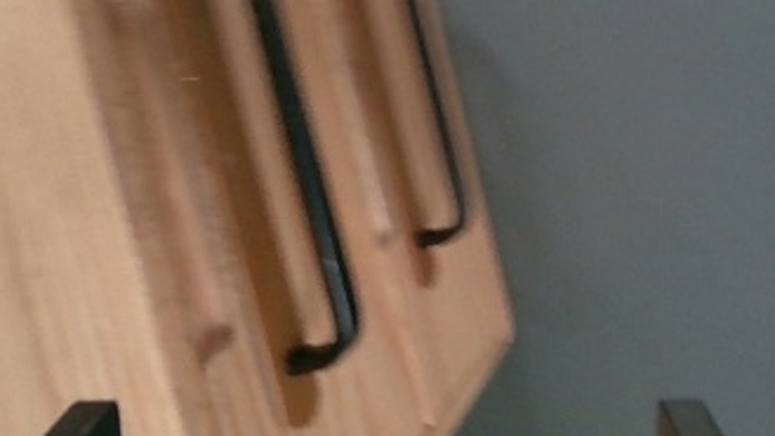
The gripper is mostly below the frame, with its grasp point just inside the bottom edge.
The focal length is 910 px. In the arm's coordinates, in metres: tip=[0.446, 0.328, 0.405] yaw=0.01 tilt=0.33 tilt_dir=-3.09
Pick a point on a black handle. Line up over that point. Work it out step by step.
Black handle: pixel (302, 361)
Where the gripper would land: (650, 94)
Error right in the image ≈ -0.092 m
Error up in the image ≈ -0.063 m
Image right, in the arm's axes = (cos(yaw), sin(yaw)) = (cos(0.01), sin(0.01)) = (1.000, 0.010)
Image up, in the arm's axes = (-sin(yaw), cos(yaw)) = (-0.010, 1.000)
Move = error right · image right + error up · image up = -0.092 · (1.000, 0.010) + (-0.063) · (-0.010, 1.000) = (-0.091, -0.064) m
Target = tip + move = (0.446, 0.328) + (-0.091, -0.064) = (0.355, 0.264) m
Length of the move = √((-0.091)² + (-0.064)²) = 0.111 m
Already lined up (within 0.02 m)? 0.111 ≥ 0.02, so no
